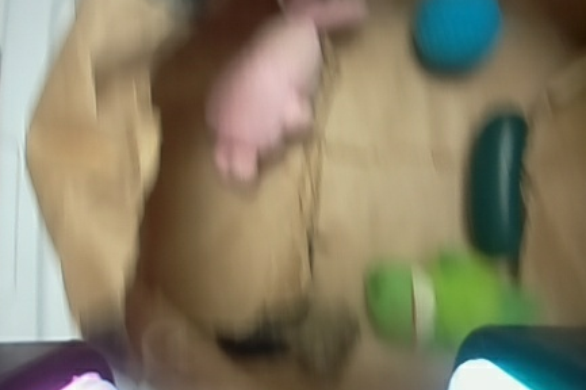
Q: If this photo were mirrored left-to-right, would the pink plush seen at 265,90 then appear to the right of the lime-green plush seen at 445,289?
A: Yes.
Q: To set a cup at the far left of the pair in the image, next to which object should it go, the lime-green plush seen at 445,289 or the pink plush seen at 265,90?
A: The pink plush.
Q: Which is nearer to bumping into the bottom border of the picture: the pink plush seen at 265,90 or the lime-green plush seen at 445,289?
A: The lime-green plush.
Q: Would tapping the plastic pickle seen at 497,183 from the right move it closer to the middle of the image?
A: Yes.
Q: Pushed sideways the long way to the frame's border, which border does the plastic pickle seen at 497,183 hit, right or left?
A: Left.
